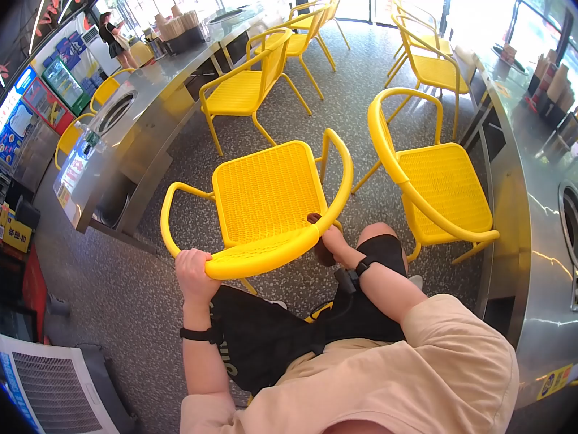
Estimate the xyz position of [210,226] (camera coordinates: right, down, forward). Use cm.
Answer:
(-48.1, 6.3, 130.8)

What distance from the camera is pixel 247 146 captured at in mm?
1511

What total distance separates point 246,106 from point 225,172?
17.86 inches

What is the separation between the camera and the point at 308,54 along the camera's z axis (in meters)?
1.96

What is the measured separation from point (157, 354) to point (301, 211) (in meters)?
1.25

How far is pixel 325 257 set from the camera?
2.113 feet

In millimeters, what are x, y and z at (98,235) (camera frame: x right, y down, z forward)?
(-1784, 198, 1501)

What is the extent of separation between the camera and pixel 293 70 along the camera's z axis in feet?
6.17

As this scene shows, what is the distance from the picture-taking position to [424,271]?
1.04 meters

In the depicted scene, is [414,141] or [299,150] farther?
[414,141]

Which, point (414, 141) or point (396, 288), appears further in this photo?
point (414, 141)

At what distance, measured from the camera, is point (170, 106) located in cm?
101.5

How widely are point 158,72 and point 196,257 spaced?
1840 mm

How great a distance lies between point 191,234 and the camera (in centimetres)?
130.6

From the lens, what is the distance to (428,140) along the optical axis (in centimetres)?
134.1

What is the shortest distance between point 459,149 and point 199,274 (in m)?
1.12

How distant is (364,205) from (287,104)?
3.395 feet

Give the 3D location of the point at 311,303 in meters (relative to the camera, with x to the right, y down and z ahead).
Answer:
(0.112, 0.435, 1.051)

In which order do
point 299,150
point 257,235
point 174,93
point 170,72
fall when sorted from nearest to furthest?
1. point 257,235
2. point 299,150
3. point 174,93
4. point 170,72

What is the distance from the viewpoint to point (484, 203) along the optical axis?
682 millimetres

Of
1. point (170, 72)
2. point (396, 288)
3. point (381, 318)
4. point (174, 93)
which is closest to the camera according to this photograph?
point (396, 288)

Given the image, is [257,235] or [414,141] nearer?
[257,235]

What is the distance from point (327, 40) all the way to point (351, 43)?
345mm
